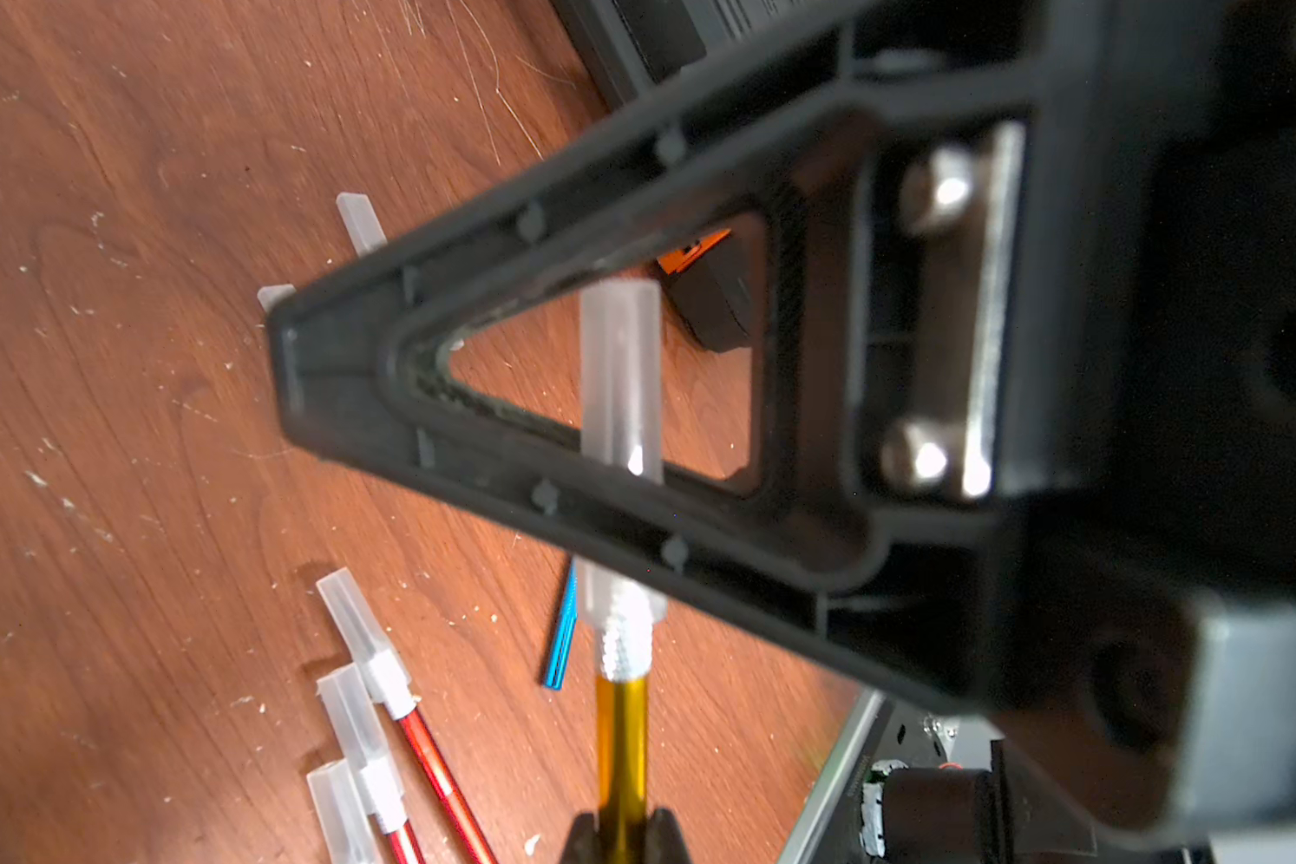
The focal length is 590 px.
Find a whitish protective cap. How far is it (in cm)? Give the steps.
Position in the image: (376, 660)
Endpoints: (334, 573), (404, 716)
Size in the image = √((404 − 334)² + (716 − 573)²) = 159 px
Real size ≈ 4.7 cm
Distance = focal length × real size / size in the image = 590 × 4.7 / 159 = 17.4 cm
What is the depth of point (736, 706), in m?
0.301
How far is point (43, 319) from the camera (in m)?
0.156
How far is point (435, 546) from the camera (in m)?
0.212
